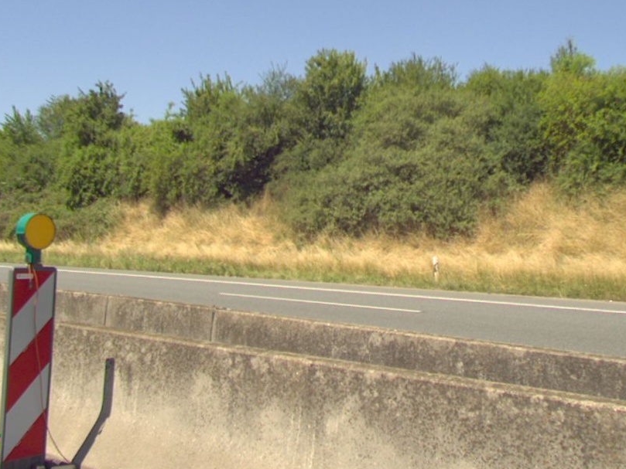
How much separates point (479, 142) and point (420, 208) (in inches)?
138

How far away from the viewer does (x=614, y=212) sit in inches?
1019

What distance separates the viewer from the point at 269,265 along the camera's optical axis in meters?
28.5

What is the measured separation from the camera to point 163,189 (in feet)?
138

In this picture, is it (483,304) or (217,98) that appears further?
(217,98)

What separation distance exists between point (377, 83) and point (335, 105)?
226 centimetres

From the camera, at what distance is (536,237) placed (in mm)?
26532

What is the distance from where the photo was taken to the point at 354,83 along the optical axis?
121 feet

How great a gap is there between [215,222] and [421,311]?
2376 centimetres

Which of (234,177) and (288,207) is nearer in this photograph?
(288,207)

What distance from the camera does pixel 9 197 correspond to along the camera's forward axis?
52.5 m

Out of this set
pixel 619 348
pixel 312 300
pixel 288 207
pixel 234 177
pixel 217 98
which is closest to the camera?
pixel 619 348

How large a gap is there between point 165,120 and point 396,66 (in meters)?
17.6

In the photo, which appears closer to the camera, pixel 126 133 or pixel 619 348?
pixel 619 348

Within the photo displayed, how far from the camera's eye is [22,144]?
59805mm

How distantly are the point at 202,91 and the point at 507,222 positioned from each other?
22.6 meters

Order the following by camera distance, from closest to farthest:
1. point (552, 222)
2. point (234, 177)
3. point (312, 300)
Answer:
point (312, 300)
point (552, 222)
point (234, 177)

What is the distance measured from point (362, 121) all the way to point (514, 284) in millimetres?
15241

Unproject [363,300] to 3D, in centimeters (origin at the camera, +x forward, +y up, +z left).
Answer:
(1886, -157, -122)

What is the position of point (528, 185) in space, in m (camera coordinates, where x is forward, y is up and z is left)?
(29.38, 1.81, -8.23)

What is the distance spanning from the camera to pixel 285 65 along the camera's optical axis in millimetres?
40735

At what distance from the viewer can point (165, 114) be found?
48.1 m

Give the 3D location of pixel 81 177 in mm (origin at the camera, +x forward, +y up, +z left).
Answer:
(46824, 3386, 14081)
